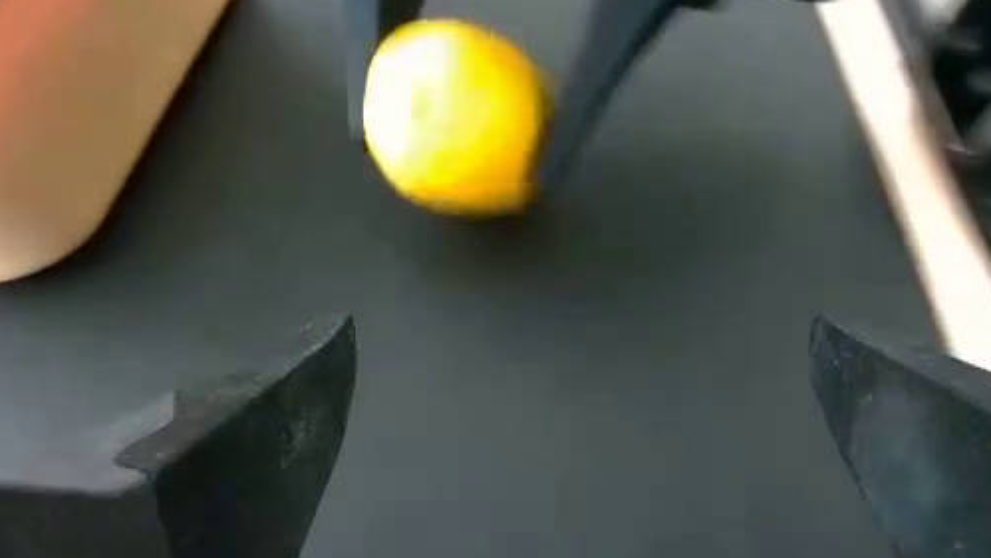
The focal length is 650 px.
[request] Please estimate how far the yellow fruit near [453, 96] lies ahead of the gripper tips along its pointing axis.
[reply] Roughly 5.6 centimeters.
[request] Is the yellow fruit near [453, 96] leftwards compared to the claw? (Y/N)
[reply] Y.
[request] In the wrist cam view, is the yellow fruit near [453, 96] up or down from where the gripper points, and by how much?
[reply] Up 3.3 centimeters.
